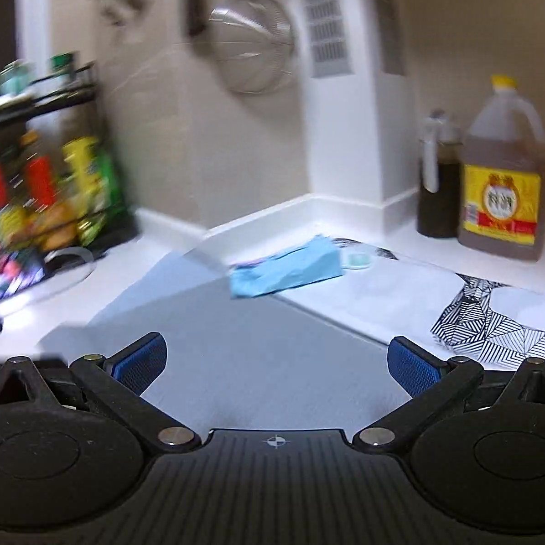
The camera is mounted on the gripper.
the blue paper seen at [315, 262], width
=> 46 mm
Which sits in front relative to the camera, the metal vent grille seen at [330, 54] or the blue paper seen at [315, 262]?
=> the blue paper
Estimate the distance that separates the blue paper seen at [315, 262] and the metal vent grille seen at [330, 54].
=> 344 mm
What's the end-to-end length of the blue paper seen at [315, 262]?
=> 140 mm
